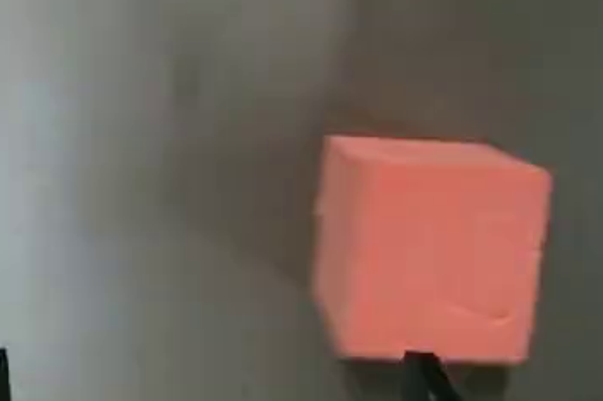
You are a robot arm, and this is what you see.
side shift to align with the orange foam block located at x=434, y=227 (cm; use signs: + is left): -6.4
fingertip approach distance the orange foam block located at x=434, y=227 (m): 0.047
